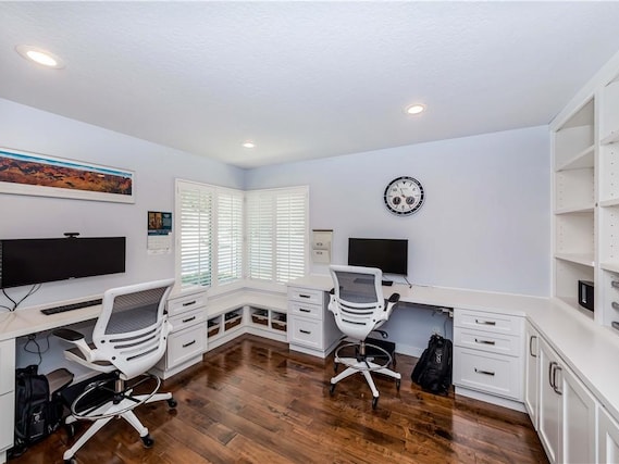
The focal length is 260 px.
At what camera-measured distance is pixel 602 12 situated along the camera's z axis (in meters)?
1.18

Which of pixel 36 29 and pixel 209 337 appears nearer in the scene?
pixel 36 29

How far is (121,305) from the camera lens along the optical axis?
1.82m

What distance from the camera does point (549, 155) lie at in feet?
8.09

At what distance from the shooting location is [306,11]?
1.19m

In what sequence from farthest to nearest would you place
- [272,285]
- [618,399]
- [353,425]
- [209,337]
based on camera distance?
1. [272,285]
2. [209,337]
3. [353,425]
4. [618,399]

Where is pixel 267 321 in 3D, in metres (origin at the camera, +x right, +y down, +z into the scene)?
(-0.59, 1.25, 3.67)

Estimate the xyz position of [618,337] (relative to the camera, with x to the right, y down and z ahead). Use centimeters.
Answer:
(183, 63, 152)

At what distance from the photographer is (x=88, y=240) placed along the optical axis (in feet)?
8.10

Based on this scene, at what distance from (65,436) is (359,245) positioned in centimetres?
303

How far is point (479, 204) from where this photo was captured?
109 inches

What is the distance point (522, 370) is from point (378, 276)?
4.44 ft

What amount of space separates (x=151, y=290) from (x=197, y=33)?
1.69m

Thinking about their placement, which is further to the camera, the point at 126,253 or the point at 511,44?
the point at 126,253

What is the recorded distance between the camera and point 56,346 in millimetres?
2328

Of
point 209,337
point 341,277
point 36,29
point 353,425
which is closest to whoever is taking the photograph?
point 36,29

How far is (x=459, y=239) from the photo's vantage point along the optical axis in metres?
2.86

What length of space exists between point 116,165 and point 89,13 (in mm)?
1845

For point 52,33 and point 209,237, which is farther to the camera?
point 209,237

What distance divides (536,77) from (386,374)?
106 inches

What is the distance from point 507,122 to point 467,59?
1295mm

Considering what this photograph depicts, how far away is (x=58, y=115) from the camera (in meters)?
2.35

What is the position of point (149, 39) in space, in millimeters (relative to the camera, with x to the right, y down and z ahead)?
(-830, -1001, 1379)
